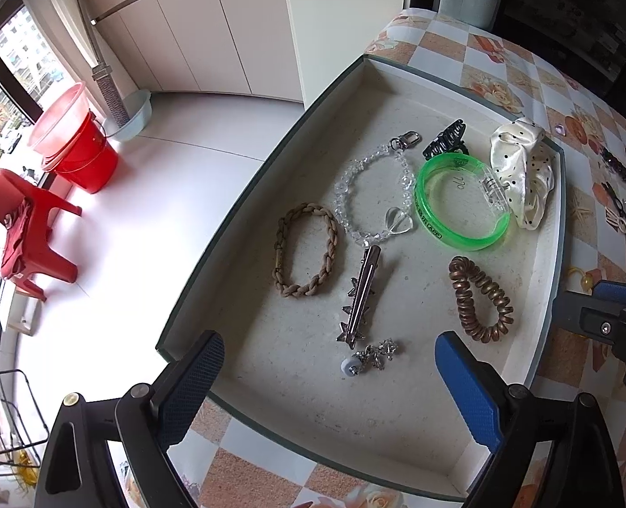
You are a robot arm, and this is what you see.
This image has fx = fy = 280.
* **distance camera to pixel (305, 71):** 24in
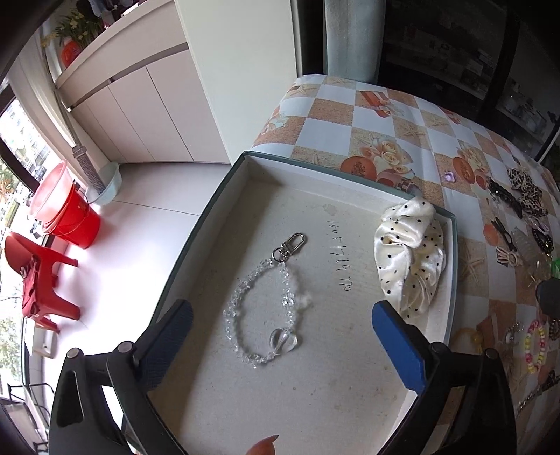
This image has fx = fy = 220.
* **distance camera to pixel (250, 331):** 6in
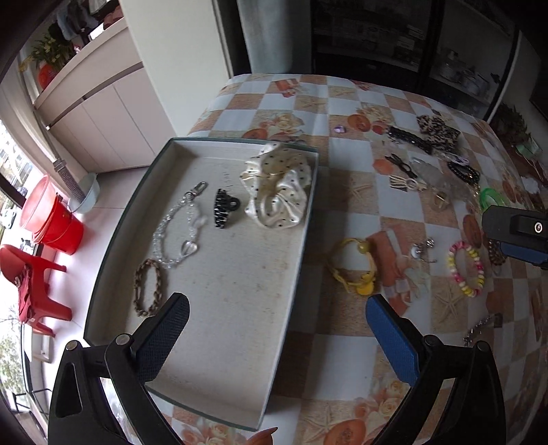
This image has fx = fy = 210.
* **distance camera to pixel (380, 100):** 13in
